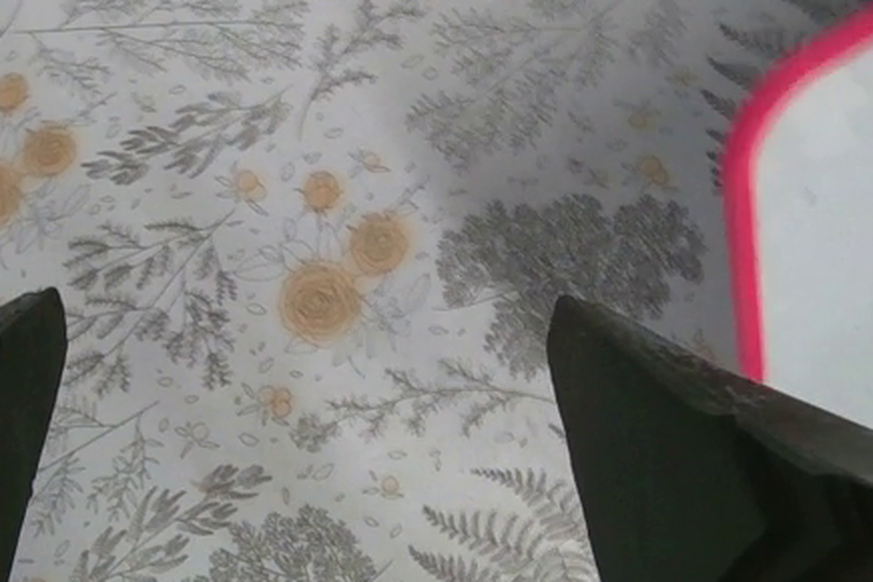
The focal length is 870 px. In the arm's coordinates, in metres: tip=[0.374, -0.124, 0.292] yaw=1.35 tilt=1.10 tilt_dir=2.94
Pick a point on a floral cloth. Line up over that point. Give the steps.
Floral cloth: at (247, 27)
Spot straight below the gripper: (338, 377)
Gap right in the picture: about -0.048 m
Gap up in the picture: about 0.181 m
Picture right, in the arm's axes = (cos(yaw), sin(yaw)) = (cos(1.35), sin(1.35)) = (0.219, 0.976)
Picture up, in the arm's axes = (-sin(yaw), cos(yaw)) = (-0.976, 0.219)
Move = gap right * picture right + gap up * picture up = -0.048 * (0.219, 0.976) + 0.181 * (-0.976, 0.219) = (-0.187, -0.007) m
Target = tip + move = (0.374, -0.124) + (-0.187, -0.007) = (0.187, -0.131) m
Length of the move = sqrt((-0.187)^2 + (-0.007)^2) = 0.187 m
Already lined up (within 0.02 m)? 0.187 >= 0.02, so no
